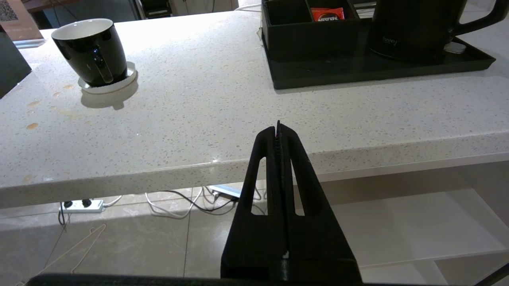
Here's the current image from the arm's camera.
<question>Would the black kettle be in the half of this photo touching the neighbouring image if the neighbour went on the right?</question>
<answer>Yes</answer>
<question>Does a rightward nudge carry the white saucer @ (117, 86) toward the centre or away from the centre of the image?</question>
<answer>Toward the centre</answer>
